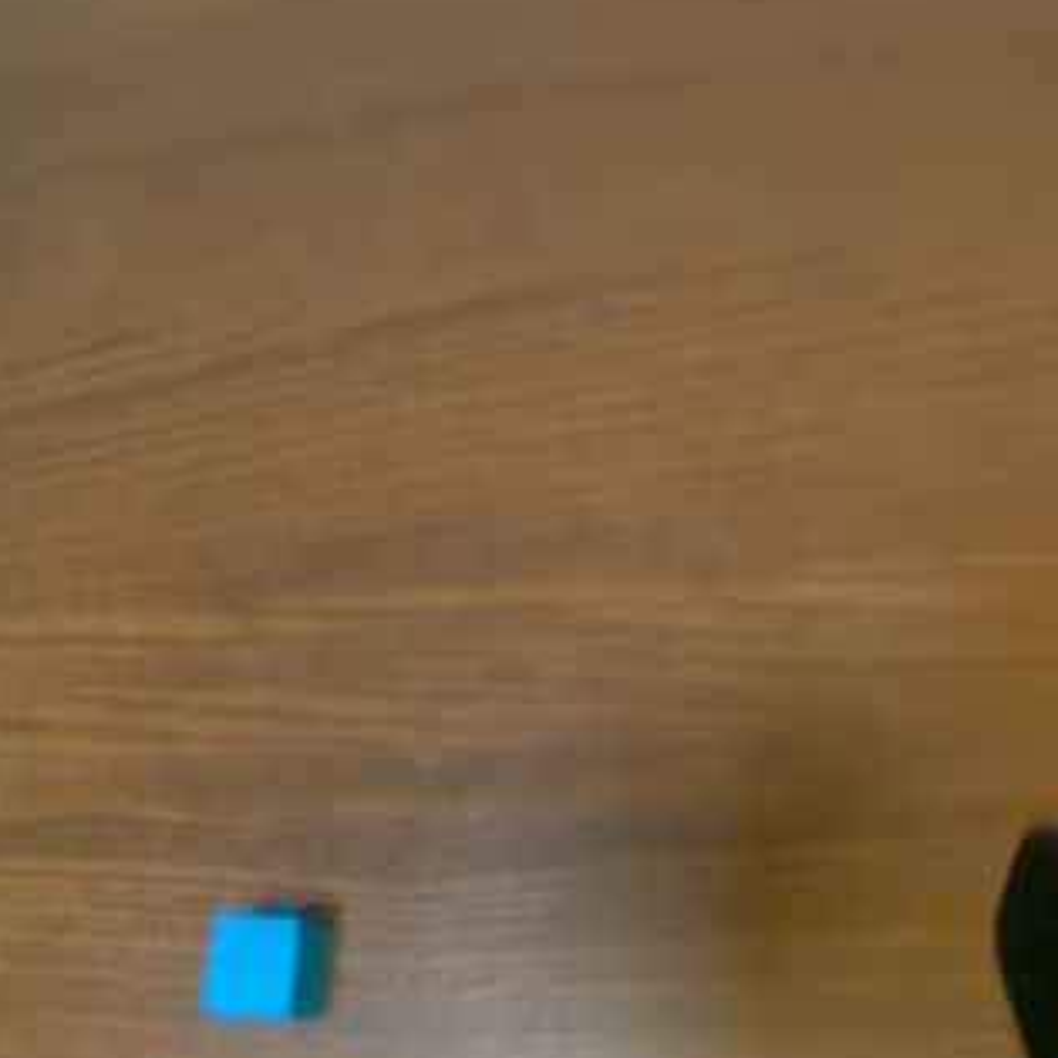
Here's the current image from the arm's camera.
The blue cube is approximately 3 cm in width.
